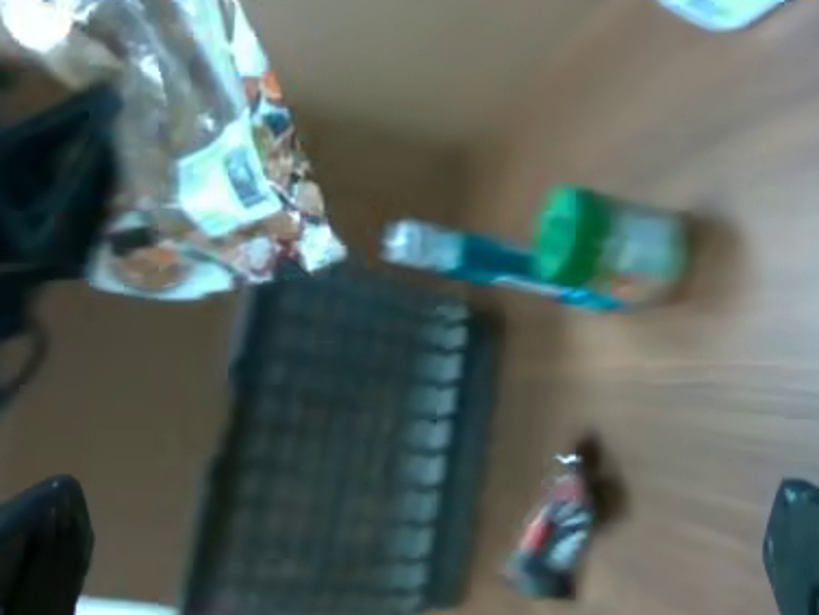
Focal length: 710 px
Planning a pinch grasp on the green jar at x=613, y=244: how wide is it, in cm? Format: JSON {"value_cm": 5.9}
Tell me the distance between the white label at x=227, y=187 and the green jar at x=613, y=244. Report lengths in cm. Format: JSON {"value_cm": 24.9}
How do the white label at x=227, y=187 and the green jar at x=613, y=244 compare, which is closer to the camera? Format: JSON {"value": "white label"}
